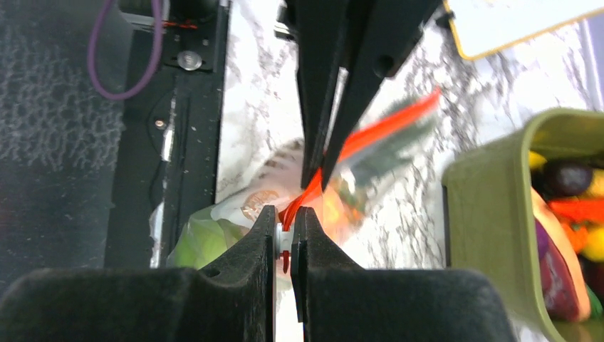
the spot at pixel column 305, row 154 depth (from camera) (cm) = 16.1
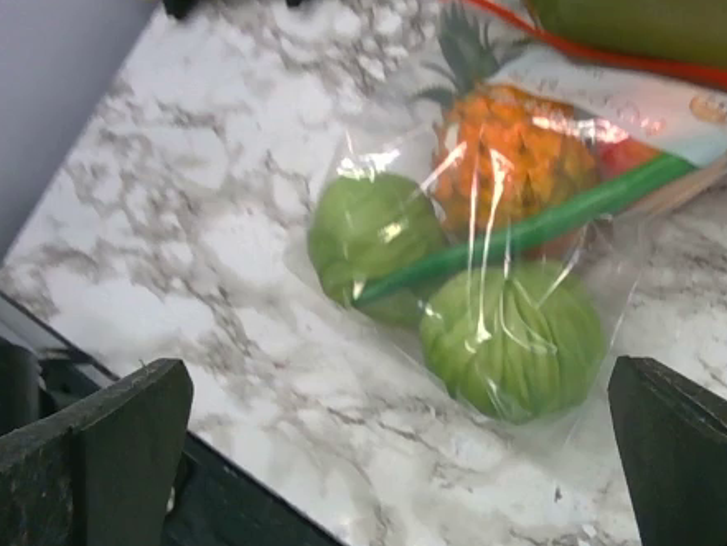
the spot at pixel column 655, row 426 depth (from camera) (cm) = 11.6
